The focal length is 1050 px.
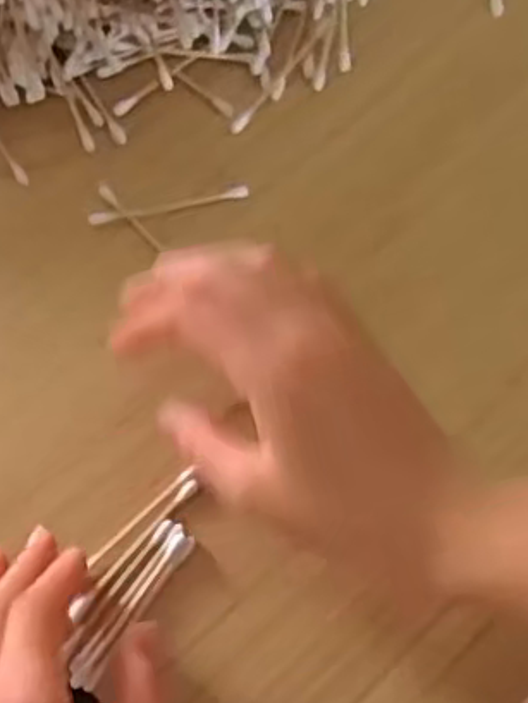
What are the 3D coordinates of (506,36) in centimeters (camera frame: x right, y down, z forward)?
(11.1, -14.6, 52.0)

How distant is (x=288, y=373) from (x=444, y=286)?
0.134 meters

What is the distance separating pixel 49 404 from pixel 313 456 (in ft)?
0.468

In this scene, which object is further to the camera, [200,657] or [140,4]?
[140,4]

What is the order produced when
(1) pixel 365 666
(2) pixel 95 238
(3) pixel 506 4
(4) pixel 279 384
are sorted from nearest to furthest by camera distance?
(4) pixel 279 384, (1) pixel 365 666, (2) pixel 95 238, (3) pixel 506 4

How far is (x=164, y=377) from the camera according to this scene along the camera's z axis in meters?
0.385

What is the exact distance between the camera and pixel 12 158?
473 millimetres

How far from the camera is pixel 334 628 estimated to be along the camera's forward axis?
40.1 cm

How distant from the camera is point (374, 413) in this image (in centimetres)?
35.1

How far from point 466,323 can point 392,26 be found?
15.8 cm

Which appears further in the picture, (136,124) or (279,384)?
(136,124)

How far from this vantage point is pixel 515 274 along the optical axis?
1.541 feet

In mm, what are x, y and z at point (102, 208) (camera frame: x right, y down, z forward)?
(-73, -63, 468)

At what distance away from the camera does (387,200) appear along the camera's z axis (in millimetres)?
481

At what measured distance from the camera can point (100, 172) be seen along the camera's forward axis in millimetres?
475

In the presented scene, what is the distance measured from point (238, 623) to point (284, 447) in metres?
0.097

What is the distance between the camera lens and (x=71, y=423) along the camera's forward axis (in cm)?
43.0

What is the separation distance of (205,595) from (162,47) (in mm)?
250

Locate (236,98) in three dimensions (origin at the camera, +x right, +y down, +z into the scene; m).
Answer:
(-0.014, -0.116, 0.494)

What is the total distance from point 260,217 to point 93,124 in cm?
8.9

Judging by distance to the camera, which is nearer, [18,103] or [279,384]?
[279,384]

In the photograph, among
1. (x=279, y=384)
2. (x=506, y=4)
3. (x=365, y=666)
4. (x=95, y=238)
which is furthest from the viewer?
(x=506, y=4)

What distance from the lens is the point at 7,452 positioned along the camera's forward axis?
42.5 centimetres
